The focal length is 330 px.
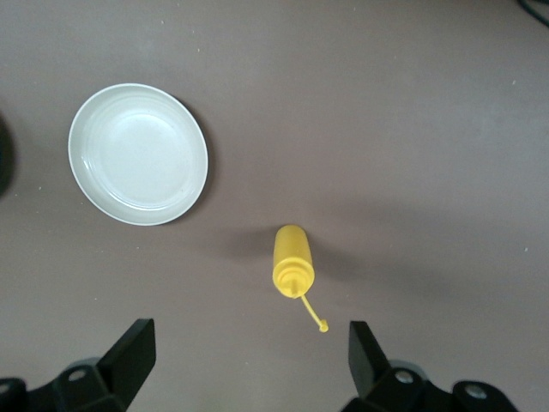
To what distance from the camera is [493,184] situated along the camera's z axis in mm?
480

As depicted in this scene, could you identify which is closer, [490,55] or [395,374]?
[395,374]

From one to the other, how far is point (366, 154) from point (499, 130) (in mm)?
187

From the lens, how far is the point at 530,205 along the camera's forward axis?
19.16 inches

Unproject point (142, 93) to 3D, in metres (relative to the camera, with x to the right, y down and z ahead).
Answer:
(-0.182, -0.155, 0.448)

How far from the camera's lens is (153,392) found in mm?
596

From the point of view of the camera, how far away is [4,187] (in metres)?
0.508

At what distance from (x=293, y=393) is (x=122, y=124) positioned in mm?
526

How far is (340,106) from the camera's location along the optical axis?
46.1cm

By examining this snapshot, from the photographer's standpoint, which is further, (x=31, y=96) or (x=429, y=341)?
(x=429, y=341)

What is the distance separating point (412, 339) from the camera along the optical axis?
0.550 m

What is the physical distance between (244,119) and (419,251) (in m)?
0.330

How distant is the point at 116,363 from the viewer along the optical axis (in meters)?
0.114

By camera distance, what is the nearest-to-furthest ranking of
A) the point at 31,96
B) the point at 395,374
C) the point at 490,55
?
the point at 395,374 → the point at 490,55 → the point at 31,96

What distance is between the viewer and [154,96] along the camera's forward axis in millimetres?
448

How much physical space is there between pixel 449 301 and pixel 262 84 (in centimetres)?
44.3

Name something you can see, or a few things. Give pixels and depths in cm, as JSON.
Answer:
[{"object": "beige plate", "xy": [138, 154], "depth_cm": 48.2}, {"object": "yellow squeeze bottle", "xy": [292, 261], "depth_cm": 37.6}]

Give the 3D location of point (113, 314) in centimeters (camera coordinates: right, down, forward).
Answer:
(-27.6, 18.1, 55.8)
